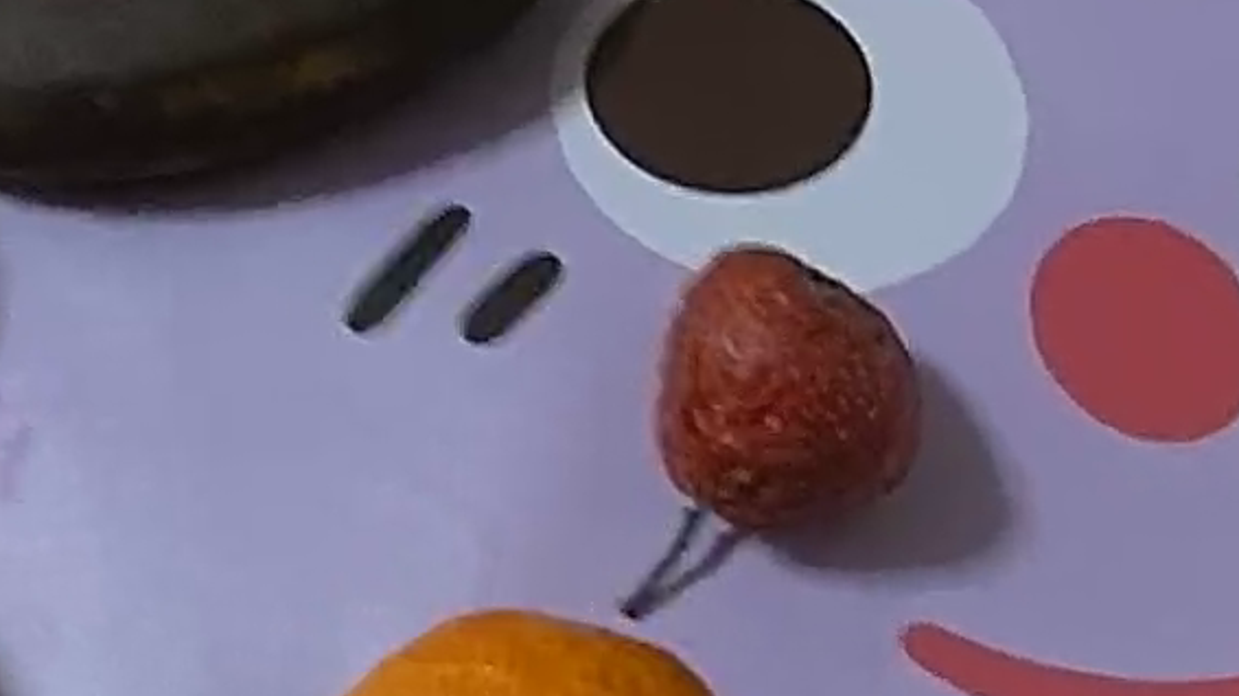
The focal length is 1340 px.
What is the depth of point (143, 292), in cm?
17.5
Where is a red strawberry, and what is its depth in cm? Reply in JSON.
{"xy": [778, 392], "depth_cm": 13.1}
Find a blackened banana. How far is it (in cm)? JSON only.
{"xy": [198, 31], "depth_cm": 16.0}
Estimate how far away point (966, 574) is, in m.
0.150
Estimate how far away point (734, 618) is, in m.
0.151
